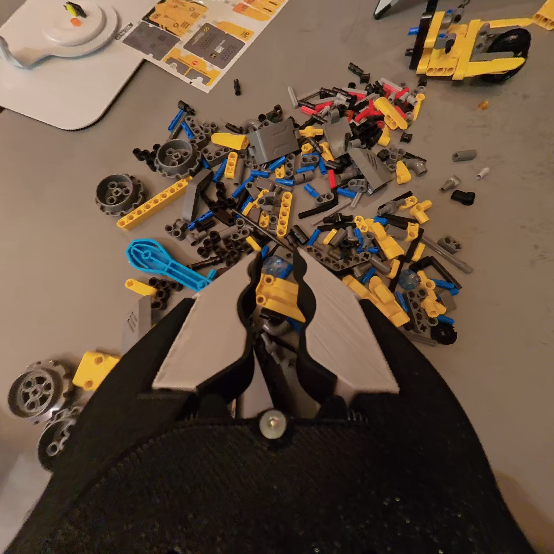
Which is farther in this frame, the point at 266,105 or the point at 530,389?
the point at 266,105

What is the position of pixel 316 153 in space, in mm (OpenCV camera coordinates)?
(35, -108, 204)

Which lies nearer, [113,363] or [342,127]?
[113,363]

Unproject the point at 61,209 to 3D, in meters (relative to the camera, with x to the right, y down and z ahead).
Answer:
(-0.187, -0.058, 0.201)

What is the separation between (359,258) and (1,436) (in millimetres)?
280

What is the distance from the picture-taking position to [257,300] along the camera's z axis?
171mm

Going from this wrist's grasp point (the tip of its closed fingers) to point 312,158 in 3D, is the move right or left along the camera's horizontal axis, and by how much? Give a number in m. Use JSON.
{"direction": "right", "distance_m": 0.031}

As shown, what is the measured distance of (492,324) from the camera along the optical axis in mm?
170

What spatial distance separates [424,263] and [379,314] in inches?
4.53

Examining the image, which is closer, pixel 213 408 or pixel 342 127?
pixel 213 408

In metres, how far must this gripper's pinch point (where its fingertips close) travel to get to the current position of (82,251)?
0.165

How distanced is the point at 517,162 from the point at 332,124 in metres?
0.164

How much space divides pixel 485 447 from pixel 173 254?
257 mm

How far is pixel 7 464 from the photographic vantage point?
154 mm

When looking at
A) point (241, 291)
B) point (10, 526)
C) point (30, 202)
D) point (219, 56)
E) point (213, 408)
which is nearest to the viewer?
point (213, 408)

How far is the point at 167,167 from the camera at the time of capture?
0.190 meters

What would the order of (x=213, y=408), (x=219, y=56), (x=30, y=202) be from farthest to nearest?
1. (x=219, y=56)
2. (x=30, y=202)
3. (x=213, y=408)

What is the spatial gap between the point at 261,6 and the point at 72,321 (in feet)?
1.206

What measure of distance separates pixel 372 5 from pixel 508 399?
1.291 feet

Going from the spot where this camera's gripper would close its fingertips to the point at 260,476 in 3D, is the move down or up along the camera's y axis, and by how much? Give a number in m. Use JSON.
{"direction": "down", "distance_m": 0.052}

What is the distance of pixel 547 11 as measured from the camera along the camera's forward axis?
0.768ft

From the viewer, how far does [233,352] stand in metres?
0.073

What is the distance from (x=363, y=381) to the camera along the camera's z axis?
65 mm

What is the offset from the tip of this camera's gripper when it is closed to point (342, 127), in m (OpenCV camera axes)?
(0.058, -0.119, 0.055)

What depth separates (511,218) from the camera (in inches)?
7.46

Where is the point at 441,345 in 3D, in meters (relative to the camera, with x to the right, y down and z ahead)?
(0.118, 0.050, 0.167)

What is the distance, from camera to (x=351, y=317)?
86 millimetres
